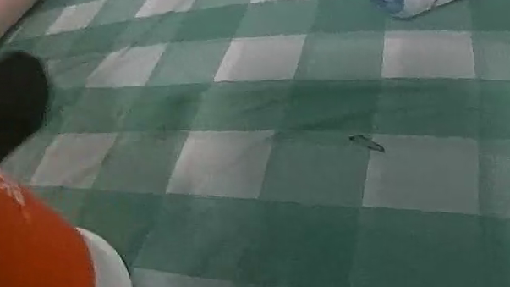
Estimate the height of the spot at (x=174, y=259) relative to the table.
0.0cm.
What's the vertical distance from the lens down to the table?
12.9cm.
